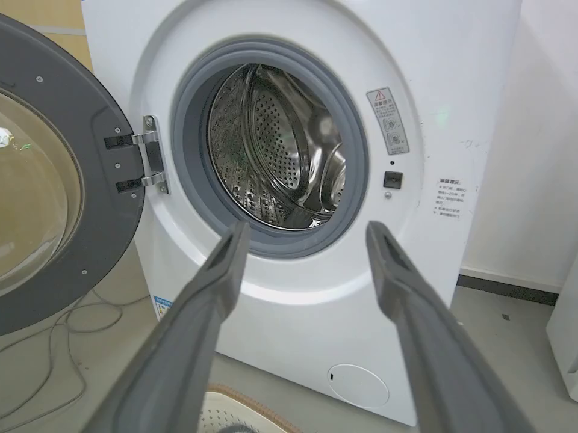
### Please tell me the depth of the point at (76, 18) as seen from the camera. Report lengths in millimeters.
~901 millimeters

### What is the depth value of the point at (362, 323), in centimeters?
~46.8 centimeters

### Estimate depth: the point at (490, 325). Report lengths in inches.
~29.7 inches

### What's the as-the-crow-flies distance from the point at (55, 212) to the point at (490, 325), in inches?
~38.2 inches

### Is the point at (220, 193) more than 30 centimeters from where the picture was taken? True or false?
true

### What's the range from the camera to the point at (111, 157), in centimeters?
~47.6 centimeters

